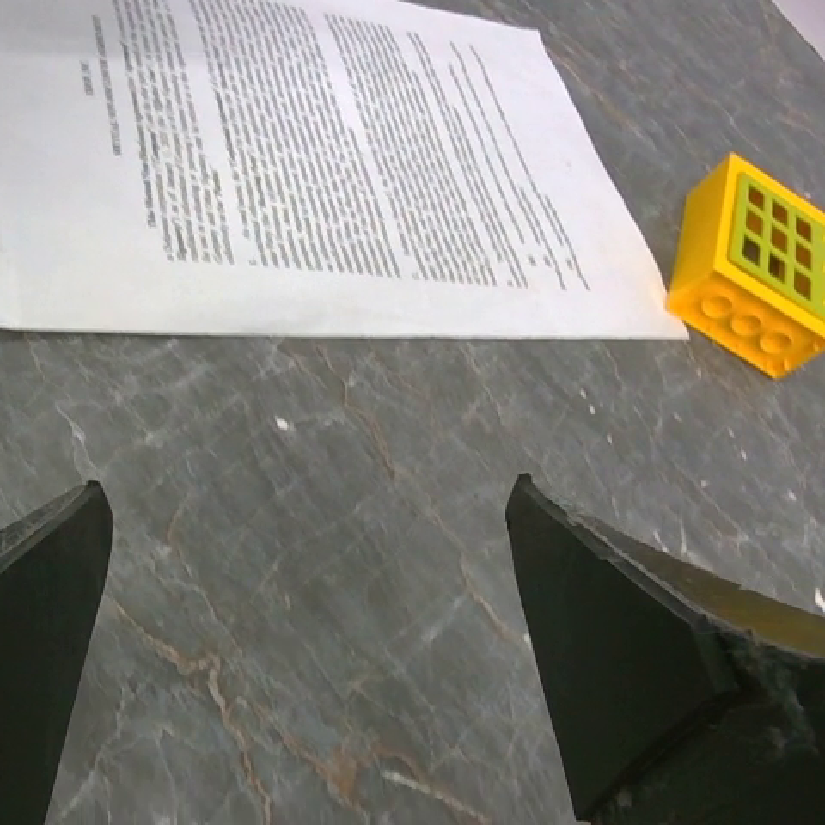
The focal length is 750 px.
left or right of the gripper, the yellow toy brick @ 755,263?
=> right
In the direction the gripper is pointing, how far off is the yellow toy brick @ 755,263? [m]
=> 0.181
